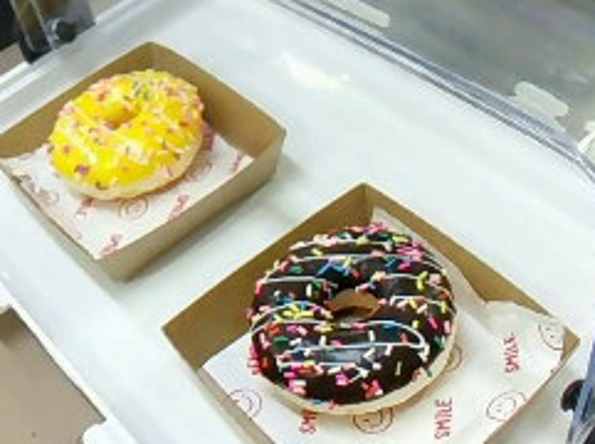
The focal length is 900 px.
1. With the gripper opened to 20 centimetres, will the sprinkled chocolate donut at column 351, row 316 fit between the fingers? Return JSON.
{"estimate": true}
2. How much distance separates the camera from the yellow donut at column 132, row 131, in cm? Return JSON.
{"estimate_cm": 50.5}
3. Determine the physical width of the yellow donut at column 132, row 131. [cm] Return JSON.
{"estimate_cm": 8.8}
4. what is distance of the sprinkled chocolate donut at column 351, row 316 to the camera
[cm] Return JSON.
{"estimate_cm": 38.1}
